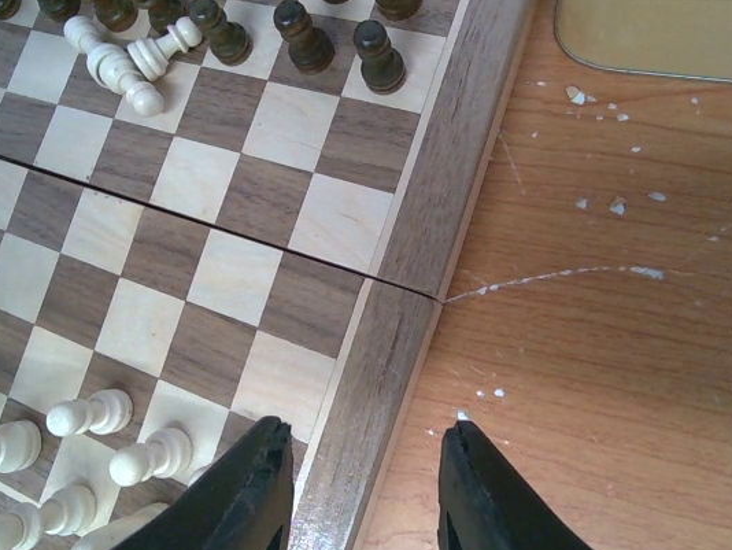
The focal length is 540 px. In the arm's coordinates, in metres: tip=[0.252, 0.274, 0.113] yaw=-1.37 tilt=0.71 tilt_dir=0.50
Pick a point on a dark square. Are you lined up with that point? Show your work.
Dark square: at (210, 344)
Where the gripper would land if it went straight down: (444, 400)
Offset right in the image ≈ -0.079 m
Offset up in the image ≈ 0.020 m
Image right, in the arm's axes = (cos(yaw), sin(yaw)) = (cos(-1.37), sin(-1.37)) = (0.199, -0.980)
Image up, in the arm's axes = (-sin(yaw), cos(yaw)) = (0.980, 0.199)
Move = offset right × image right + offset up × image up = -0.079 × (0.199, -0.980) + 0.020 × (0.980, 0.199) = (0.004, 0.081) m
Target = tip + move = (0.252, 0.274) + (0.004, 0.081) = (0.256, 0.355) m
Distance to move = √(0.004² + 0.081²) = 0.081 m
Lined up (within 0.02 m)? 0.081 ≥ 0.02, so no
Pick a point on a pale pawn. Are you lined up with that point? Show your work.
Pale pawn: at (104, 413)
Where the gripper would land if it went straight down: (444, 400)
Offset right in the image ≈ -0.114 m
Offset up in the image ≈ -0.003 m
Image right, in the arm's axes = (cos(yaw), sin(yaw)) = (cos(-1.37), sin(-1.37)) = (0.199, -0.980)
Image up, in the arm's axes = (-sin(yaw), cos(yaw)) = (0.980, 0.199)
Move = offset right × image right + offset up × image up = -0.114 × (0.199, -0.980) + (-0.003) × (0.980, 0.199) = (-0.026, 0.111) m
Target = tip + move = (0.252, 0.274) + (-0.026, 0.111) = (0.226, 0.385) m
Distance to move = √((-0.026)² + 0.111²) = 0.114 m
Lined up (within 0.02 m)? 0.114 ≥ 0.02, so no
